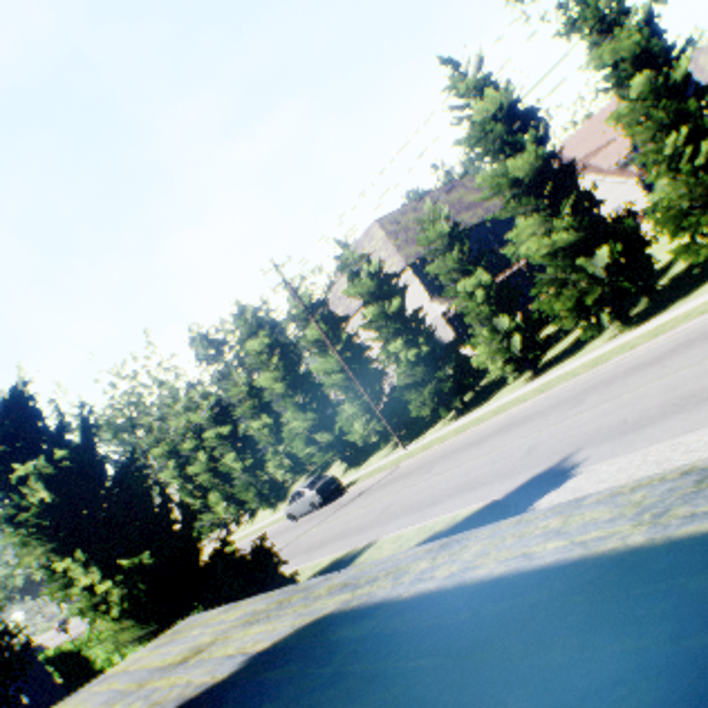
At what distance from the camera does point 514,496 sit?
16.8 metres

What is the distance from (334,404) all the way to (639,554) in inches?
1781

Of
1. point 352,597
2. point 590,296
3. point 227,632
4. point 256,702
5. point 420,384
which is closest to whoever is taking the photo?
point 256,702

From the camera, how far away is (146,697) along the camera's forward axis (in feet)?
16.6

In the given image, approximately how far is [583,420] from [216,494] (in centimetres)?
4381

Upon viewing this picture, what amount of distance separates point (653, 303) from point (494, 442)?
1046cm

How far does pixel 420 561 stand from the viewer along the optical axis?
5.11m

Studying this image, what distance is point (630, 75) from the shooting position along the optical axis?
24142 mm

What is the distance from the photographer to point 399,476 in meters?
31.6

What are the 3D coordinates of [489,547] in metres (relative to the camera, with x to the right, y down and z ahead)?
(0.85, 1.21, 4.28)

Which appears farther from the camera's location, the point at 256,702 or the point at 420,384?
the point at 420,384

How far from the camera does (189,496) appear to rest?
204 feet

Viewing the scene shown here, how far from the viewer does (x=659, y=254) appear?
35.6m

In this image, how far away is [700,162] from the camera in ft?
76.2

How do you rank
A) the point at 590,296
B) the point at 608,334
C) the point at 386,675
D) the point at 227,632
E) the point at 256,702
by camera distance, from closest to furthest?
the point at 386,675
the point at 256,702
the point at 227,632
the point at 590,296
the point at 608,334

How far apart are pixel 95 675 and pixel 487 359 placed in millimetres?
26022

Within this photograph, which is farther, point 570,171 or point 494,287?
point 494,287

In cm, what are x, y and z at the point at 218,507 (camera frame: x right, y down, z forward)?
(-1081, 1260, 5752)

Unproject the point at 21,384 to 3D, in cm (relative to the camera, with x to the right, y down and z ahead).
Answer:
(-768, 83, 1739)

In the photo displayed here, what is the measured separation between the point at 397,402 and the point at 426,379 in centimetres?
406

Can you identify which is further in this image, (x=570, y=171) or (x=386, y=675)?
(x=570, y=171)

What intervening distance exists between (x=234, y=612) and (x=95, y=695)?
179cm

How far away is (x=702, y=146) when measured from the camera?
22.6 metres
